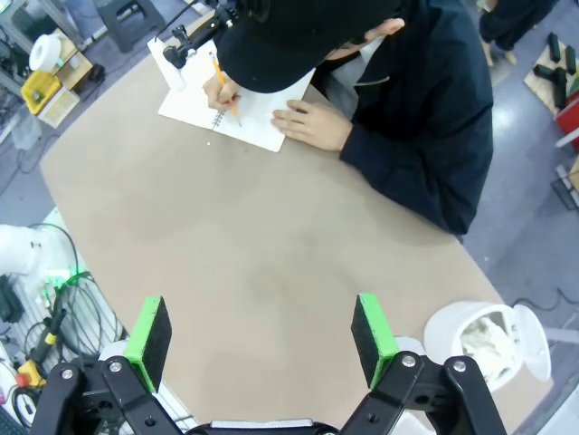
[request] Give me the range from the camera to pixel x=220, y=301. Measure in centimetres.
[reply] Somewhere near 57.2 cm.
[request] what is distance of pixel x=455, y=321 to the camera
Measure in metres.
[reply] 0.442 m or so.
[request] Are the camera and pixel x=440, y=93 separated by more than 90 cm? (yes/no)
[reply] No
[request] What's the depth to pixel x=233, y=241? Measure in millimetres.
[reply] About 587 mm from the camera.
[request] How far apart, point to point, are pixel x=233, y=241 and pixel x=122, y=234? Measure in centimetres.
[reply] I get 23.5 cm.
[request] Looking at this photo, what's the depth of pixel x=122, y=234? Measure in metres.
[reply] Somewhere near 0.602 m.
